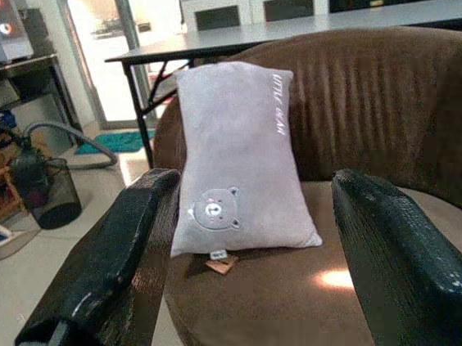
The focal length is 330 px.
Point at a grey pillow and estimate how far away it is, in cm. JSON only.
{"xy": [235, 166], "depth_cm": 60.1}
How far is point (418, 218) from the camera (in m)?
0.069
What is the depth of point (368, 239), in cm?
7.9
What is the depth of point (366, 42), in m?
0.811
